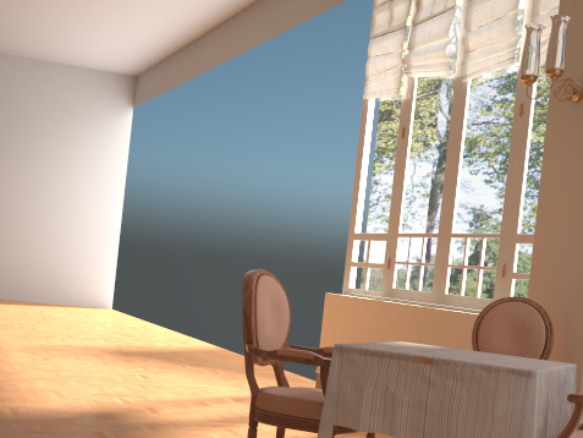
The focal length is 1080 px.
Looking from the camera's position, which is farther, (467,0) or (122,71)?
(122,71)

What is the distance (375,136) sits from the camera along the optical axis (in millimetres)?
8769

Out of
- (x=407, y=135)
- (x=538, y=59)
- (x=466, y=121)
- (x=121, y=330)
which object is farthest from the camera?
(x=121, y=330)

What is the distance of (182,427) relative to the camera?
239 inches

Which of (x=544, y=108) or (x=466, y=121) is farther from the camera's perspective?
(x=466, y=121)

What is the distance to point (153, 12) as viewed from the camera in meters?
13.9

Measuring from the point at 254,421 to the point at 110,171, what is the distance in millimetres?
14581

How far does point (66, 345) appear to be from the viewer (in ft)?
34.7

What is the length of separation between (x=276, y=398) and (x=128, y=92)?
15.0m

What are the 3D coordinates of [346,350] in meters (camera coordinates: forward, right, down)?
(4.05, 0.21, 0.49)

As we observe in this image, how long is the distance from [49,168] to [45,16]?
158 inches

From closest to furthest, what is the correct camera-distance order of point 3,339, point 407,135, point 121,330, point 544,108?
point 544,108 → point 407,135 → point 3,339 → point 121,330

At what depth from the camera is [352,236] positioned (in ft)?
29.3

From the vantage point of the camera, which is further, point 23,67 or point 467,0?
point 23,67

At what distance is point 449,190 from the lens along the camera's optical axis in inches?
294

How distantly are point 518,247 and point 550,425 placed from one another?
2.61 metres

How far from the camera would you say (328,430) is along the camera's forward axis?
159 inches

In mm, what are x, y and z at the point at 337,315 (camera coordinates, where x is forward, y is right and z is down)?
(8646, 373, 770)

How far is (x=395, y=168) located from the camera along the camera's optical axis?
8.32m

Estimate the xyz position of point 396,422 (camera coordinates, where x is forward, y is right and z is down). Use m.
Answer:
(3.93, 0.39, 0.75)

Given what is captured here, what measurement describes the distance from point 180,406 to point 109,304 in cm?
1192

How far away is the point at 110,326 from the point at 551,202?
31.7 ft

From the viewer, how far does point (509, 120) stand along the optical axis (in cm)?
684
